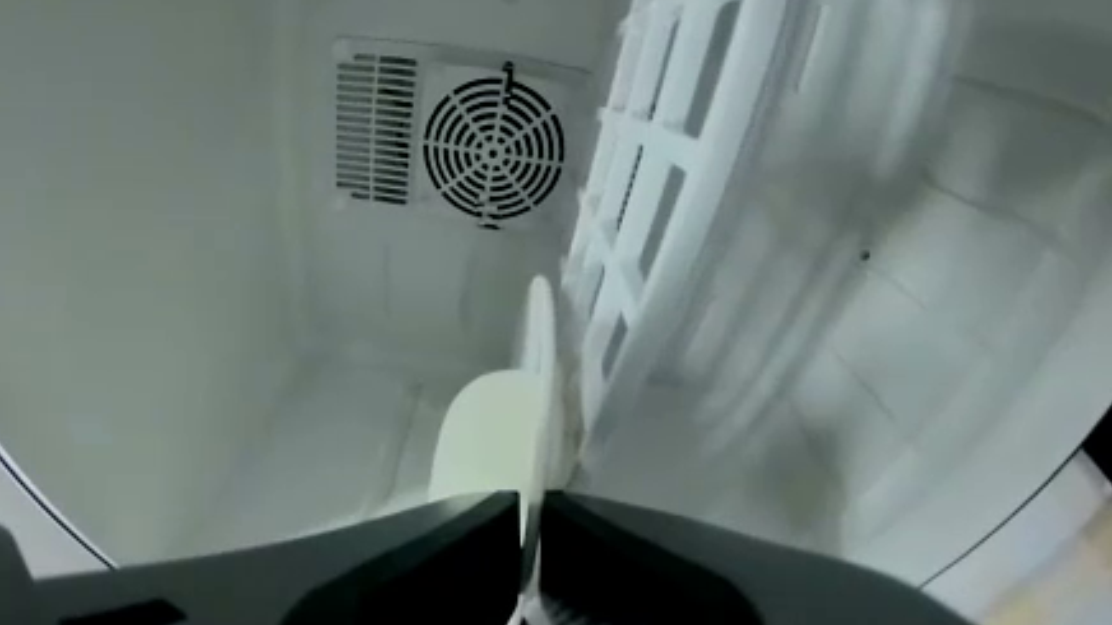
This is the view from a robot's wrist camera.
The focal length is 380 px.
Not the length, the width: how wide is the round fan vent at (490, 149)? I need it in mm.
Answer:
79 millimetres
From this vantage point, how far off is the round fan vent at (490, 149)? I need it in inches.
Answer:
8.0 inches
